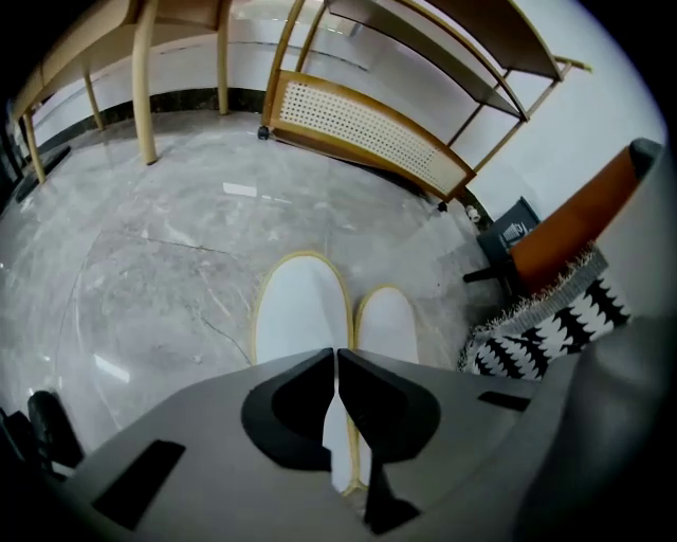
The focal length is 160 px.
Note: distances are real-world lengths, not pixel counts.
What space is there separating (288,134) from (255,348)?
495 millimetres

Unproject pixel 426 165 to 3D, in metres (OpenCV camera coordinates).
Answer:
(0.274, -0.322, 0.395)

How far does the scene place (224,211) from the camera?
0.702 ft

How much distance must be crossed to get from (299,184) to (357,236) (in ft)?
0.54

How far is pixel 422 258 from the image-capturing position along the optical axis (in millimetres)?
340

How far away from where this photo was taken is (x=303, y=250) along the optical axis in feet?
0.77

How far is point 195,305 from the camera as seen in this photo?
0.481 ft

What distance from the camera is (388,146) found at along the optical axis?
361 mm

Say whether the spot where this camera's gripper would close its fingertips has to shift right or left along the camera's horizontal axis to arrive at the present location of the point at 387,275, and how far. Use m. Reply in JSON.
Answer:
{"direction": "right", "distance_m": 0.082}

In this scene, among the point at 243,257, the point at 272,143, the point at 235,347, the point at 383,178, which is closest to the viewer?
the point at 235,347

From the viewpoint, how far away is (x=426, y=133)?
0.32m

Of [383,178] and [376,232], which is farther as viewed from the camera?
[383,178]

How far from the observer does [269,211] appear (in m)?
0.24

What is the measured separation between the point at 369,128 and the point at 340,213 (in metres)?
0.27

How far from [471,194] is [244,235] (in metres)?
1.18

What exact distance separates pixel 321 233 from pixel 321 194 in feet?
0.36

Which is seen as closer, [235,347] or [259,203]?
[235,347]

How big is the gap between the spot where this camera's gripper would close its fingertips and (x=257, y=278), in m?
0.14

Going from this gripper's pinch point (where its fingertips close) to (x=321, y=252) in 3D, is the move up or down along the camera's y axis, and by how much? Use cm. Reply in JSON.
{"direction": "up", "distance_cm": 8.3}

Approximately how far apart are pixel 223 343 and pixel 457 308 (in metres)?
0.43

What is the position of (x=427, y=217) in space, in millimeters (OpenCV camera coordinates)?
(297, -176, 464)

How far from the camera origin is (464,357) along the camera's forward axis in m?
0.25

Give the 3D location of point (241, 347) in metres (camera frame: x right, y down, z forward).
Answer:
(-0.103, 0.083, 0.149)

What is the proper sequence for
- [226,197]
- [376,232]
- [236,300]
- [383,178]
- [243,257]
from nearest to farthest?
[236,300]
[243,257]
[226,197]
[376,232]
[383,178]

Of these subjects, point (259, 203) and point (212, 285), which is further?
point (259, 203)

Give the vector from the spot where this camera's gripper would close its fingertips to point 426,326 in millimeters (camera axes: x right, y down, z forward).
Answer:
(153, 45, 144)

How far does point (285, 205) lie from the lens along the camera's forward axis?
26.3 cm
